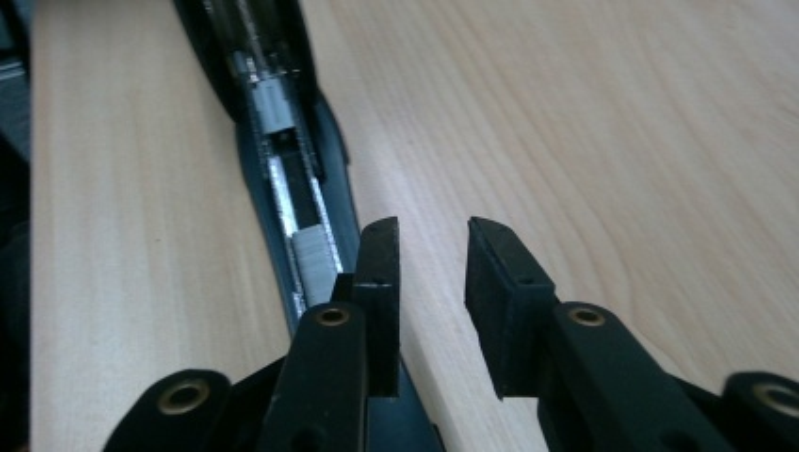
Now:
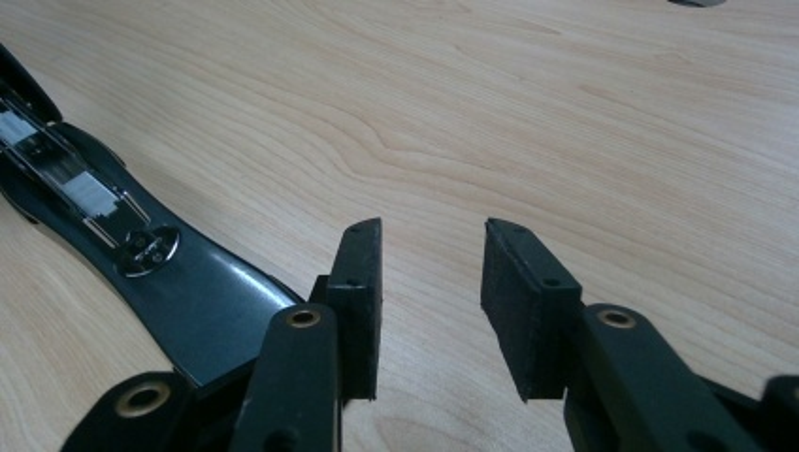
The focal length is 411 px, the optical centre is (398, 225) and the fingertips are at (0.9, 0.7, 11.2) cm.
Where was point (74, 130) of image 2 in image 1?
[322, 106]
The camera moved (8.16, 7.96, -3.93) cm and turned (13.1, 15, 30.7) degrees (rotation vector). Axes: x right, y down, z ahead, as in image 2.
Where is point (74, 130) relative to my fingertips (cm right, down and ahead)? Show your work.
Same point in image 1: (322, 106)
Lens distortion: small
With the camera's turn undone = (322, 106) rotated by (-13.1, -15, -30.7) degrees = (180, 281)
Disparity in y = 281 − 130 = 151 px
Pixels from centre = 281 − 225 = 56 px
Depth = (focal length × move down − pixels from centre × move ahead) / disparity = (411 × 7.96 − 56 × (-3.93)) / 151 = (3271.56 − (-220.08)) / 151 = 3491.64 / 151 = 23.1 cm
Right of the camera ≈ -18.4 cm
Down from the camera ≈ -5.4 cm
Offset = (right, down, depth) − fingertips = (-18.4, -5.4, 23.1) − (0.9, 0.7, 11.2) = (-19.3, -6.1, 11.9) cm
Would closing now pinch that exact spot? no
